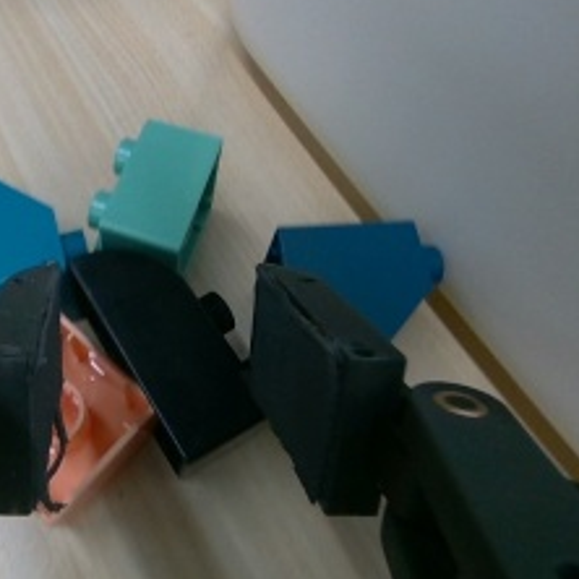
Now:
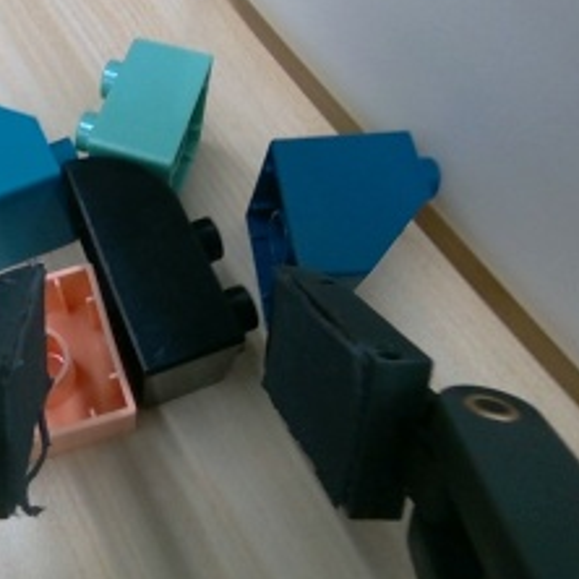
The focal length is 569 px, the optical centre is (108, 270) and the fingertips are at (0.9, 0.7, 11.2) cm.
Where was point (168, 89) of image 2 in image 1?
[178, 172]
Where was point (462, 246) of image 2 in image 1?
[469, 329]
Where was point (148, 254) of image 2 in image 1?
[156, 341]
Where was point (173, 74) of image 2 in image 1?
[184, 156]
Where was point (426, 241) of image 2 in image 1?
[434, 317]
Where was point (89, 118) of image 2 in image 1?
[103, 197]
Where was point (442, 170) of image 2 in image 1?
[445, 258]
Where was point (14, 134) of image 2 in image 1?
[30, 218]
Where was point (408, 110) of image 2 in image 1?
[413, 194]
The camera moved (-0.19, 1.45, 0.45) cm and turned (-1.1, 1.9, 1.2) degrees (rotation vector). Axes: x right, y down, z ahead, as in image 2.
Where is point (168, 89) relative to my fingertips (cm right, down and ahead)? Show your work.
Same point in image 1: (178, 172)
Lens distortion: small
With the camera's turn undone = (178, 172) rotated by (1.1, -1.9, -1.2) degrees = (157, 160)
Disparity in y = 160 - 89 = 71 px
Pixels from centre = 160 - 270 = -110 px
Depth = (focal length × move down - pixels from centre × move ahead) / disparity = (569 × 1.45 - (-110) × 0.45) / 71 = (825.05 - (-49.5)) / 71 = 874.55 / 71 = 12.3 cm
Right of the camera = (x - centre x) × depth / focal length = (168 - 108) × 12.3 / 569 = 1.3 cm
Down from the camera = (y - centre y) × depth / focal length = (89 - 270) × 12.3 / 569 = -3.9 cm
From the fingertips = (right, down, depth) - fingertips = (1.3, -3.9, 12.3) - (0.9, 0.7, 11.2) = (0.4, -4.6, 1.1) cm
Is that point where the fingertips would close? no
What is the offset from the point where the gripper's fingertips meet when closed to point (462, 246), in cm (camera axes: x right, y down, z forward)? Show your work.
Same point in image 1: (469, 329)
Lens distortion: small
With the camera's turn undone = (469, 329) rotated by (1.1, -1.9, -1.2) degrees = (444, 310)
Disparity in y = 310 - 246 = 64 px
Pixels from centre = 310 - 270 = 40 px
Depth = (focal length × move down - pixels from centre × move ahead) / disparity = (569 × 1.45 - 40 × 0.45) / 64 = (825.05 - 18) / 64 = 807.05 / 64 = 12.6 cm
Right of the camera = (x - centre x) × depth / focal length = (462 - 108) × 12.6 / 569 = 7.8 cm
Down from the camera = (y - centre y) × depth / focal length = (246 - 270) × 12.6 / 569 = -0.5 cm
From the fingertips = (right, down, depth) - fingertips = (7.8, -0.5, 12.6) - (0.9, 0.7, 11.2) = (6.9, -1.2, 1.4) cm
Is that point where the fingertips would close? no
